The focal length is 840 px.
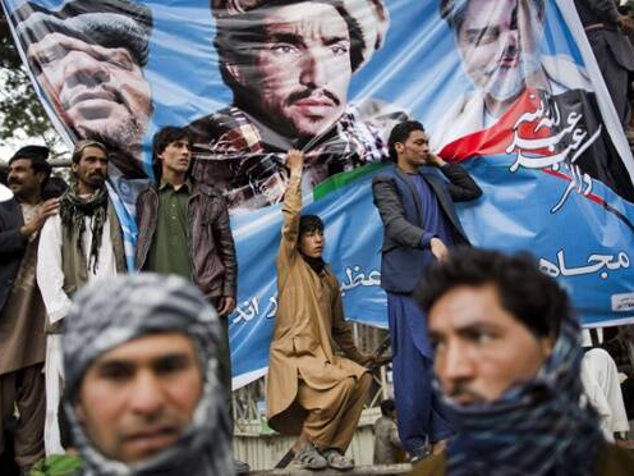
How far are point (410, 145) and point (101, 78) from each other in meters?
1.98

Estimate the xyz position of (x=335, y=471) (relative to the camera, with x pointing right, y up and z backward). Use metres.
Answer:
(0.09, -1.15, -4.14)

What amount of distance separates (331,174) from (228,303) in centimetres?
123

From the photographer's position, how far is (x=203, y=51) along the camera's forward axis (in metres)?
5.38

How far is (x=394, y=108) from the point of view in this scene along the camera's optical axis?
17.4ft

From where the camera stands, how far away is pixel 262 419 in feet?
40.1

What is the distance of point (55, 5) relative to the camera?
530cm

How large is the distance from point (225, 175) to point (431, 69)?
1.47m

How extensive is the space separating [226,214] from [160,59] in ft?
4.46

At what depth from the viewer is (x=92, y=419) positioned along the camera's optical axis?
5.48 ft

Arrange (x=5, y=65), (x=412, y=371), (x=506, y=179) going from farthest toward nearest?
(x=5, y=65) > (x=506, y=179) > (x=412, y=371)

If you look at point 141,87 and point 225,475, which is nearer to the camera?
point 225,475

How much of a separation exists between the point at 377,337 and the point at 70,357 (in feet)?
47.4

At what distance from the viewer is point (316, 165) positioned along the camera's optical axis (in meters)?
5.20

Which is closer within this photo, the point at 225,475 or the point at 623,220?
the point at 225,475

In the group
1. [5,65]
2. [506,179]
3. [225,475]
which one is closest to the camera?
[225,475]

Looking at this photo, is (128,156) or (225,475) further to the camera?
(128,156)

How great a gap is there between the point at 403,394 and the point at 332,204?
1.38 metres

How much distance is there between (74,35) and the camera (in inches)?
207

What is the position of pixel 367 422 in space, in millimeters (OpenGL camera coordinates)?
(847, -3102, -14086)

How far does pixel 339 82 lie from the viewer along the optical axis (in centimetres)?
534

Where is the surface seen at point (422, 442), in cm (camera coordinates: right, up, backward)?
(53, -102, -421)

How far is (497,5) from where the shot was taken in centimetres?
532
